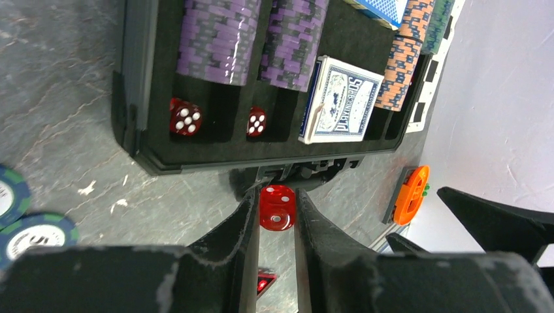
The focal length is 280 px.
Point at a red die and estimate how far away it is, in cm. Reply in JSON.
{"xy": [185, 112], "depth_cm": 15.6}
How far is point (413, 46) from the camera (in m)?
0.267
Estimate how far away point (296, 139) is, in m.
0.220
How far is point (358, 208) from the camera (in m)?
0.492
